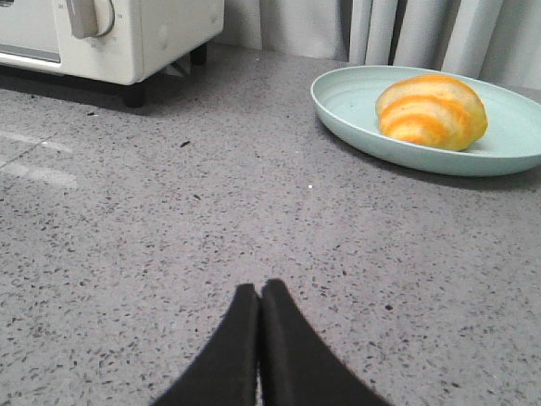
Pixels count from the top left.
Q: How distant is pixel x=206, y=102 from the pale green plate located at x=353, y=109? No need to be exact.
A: Measured point to point, the pale green plate located at x=353, y=109 and pixel x=206, y=102 are 5 inches apart.
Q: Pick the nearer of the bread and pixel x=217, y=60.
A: Measured from the camera, the closer of the bread and pixel x=217, y=60 is the bread.
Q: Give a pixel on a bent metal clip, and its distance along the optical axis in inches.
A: I can't tell, because I don't see any bent metal clip.
